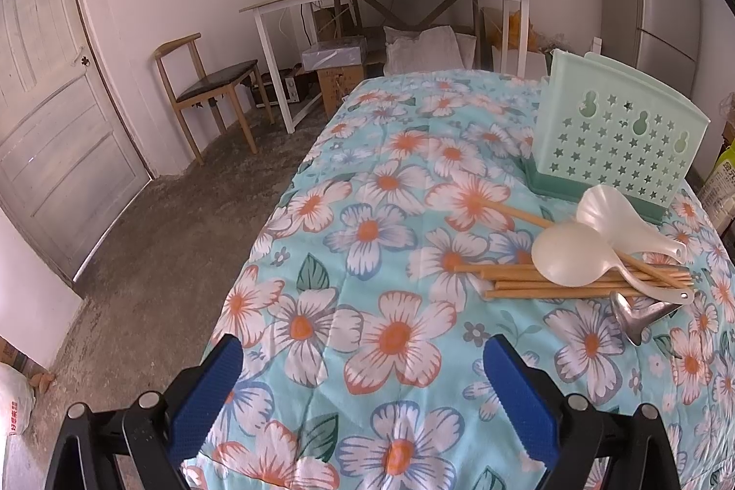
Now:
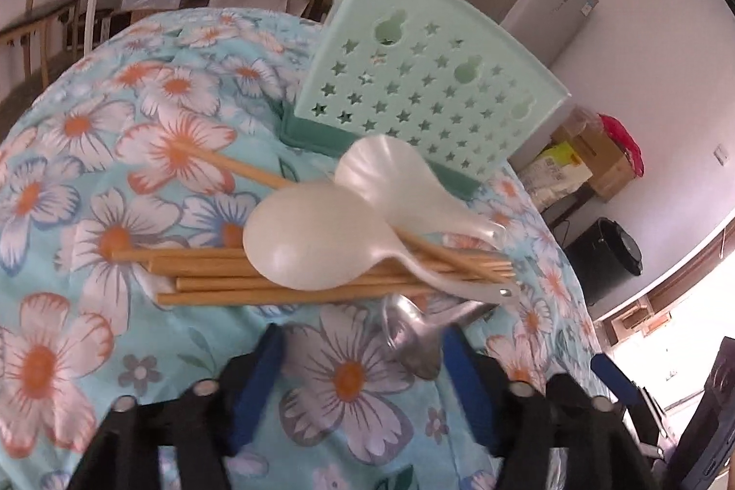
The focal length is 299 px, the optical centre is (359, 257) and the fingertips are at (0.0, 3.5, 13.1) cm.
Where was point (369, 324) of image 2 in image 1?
[602, 311]
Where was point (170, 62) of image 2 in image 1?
[429, 131]
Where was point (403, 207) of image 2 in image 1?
[617, 235]
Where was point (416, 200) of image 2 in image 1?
[625, 229]
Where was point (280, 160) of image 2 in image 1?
[541, 208]
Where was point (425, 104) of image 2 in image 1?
[619, 154]
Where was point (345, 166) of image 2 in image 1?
[581, 210]
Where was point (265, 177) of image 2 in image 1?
[535, 220]
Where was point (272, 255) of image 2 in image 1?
[549, 268]
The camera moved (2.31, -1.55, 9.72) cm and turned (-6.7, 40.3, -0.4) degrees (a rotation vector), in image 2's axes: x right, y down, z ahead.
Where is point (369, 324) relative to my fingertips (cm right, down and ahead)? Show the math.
In image 1: (602, 311)
Lens distortion: too large to triangulate
Depth by eye ≈ 13.7 cm
Right of the camera = (x − centre x) × depth ÷ focal length = (369 − 359) × 13.7 ÷ 299 = 0.5 cm
Down from the camera = (y − centre y) × depth ÷ focal length = (324 − 257) × 13.7 ÷ 299 = 3.1 cm
Offset = (right, down, depth) − fingertips = (0.5, 3.1, 13.7) − (0.0, 3.5, 13.1) = (0.5, -0.4, 0.6) cm
If I closed now, would that point be between the fingertips? maybe
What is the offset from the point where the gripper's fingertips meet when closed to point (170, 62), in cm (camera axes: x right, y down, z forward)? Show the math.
In image 1: (429, 131)
Lens distortion: too large to triangulate
Depth by eye ≈ 16.5 cm
Right of the camera ≈ -15.2 cm
Down from the camera ≈ -15.7 cm
Offset = (right, down, depth) − fingertips = (-15.2, -15.7, 16.5) − (0.0, 3.5, 13.1) = (-15.2, -19.2, 3.4) cm
If I closed now, would that point be between the fingertips? no
